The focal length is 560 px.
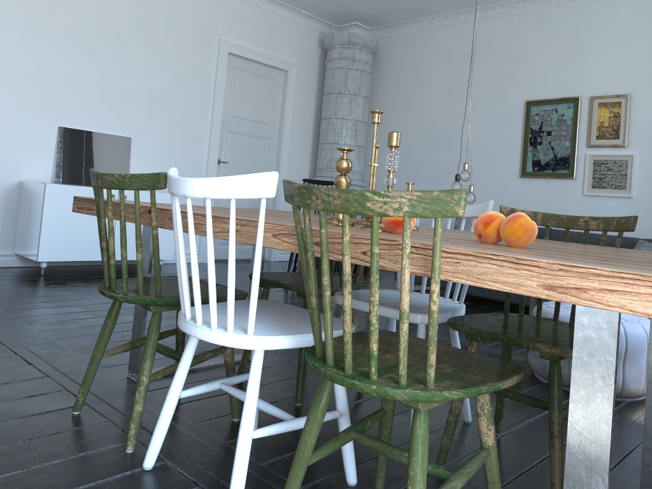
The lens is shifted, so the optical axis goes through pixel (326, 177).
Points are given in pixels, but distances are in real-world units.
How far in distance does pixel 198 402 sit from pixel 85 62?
3990mm

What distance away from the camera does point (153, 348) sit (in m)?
1.72

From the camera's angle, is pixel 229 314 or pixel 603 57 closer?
pixel 229 314

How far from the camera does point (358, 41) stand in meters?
6.92

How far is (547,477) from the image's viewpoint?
5.64ft

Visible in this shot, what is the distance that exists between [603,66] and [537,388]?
3.88 m

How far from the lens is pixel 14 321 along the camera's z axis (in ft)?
9.76

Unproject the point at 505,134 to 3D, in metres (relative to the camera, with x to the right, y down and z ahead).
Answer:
(1.93, -0.47, 6.05)

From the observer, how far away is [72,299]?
367 centimetres

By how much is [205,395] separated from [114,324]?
1.60 ft

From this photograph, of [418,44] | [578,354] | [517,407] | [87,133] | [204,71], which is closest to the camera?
[578,354]

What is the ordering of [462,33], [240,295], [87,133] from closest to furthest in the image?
[240,295] → [87,133] → [462,33]

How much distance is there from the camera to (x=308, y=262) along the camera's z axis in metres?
1.21

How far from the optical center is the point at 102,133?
17.3 feet

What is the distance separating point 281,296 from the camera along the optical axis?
4.46m

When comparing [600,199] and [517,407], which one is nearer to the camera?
[517,407]

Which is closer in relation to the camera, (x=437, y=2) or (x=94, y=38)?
(x=94, y=38)

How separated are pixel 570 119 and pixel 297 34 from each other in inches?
133

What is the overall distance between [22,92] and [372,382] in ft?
15.3

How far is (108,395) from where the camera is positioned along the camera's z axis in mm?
2059

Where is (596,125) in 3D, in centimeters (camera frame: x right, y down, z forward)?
(261, -51, 541)

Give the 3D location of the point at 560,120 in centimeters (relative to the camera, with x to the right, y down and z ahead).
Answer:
(237, -58, 566)

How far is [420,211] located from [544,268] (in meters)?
0.23
